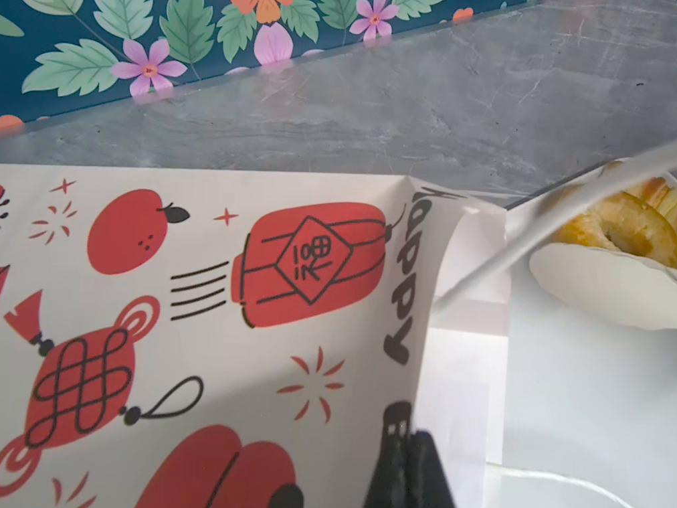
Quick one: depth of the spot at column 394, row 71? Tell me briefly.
Around 18.0 in.
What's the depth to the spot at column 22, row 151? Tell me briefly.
Roughly 16.3 in from the viewpoint.
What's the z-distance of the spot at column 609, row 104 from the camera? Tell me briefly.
Depth: 16.6 in.
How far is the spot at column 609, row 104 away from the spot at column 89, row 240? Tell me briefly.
Best guess: 18.3 in.
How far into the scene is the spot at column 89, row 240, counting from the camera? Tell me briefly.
9.6 in from the camera.
